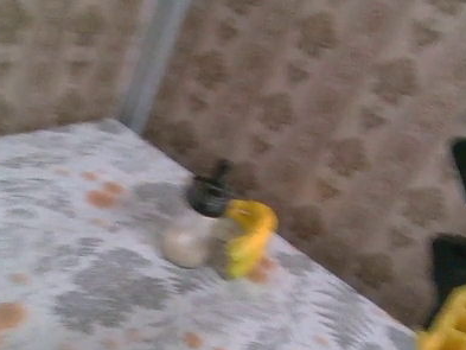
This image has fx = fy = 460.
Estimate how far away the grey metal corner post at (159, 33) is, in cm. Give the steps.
True span: about 5.2 cm
Opposite edges: (146, 29), (175, 39)
Span in pixels = sqrt((175 - 146)^2 + (39 - 29)^2) = 31 px
Distance from the camera = focal length * true span / span in pixels = 460 * 5.2 / 31 = 77.2 cm
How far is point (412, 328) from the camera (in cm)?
77.5
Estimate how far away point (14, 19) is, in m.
0.586
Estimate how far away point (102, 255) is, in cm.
55.4
